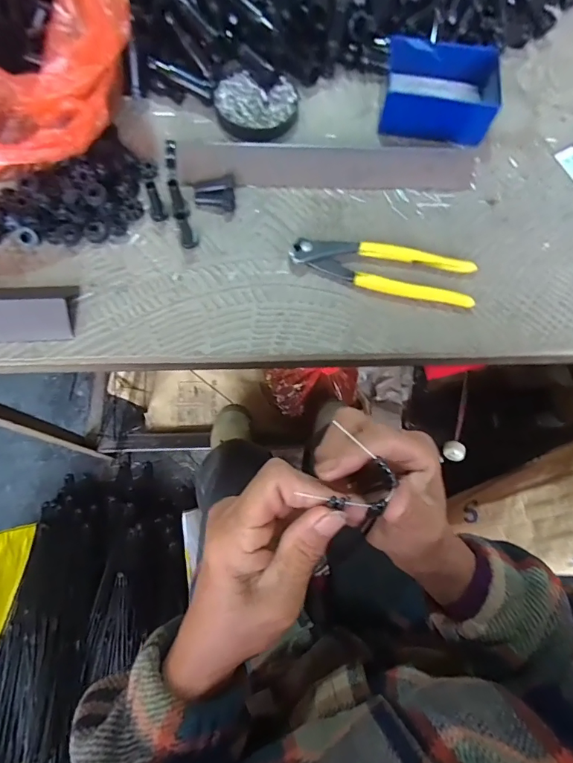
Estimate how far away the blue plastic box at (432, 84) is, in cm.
44.0
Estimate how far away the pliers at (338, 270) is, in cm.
38.5
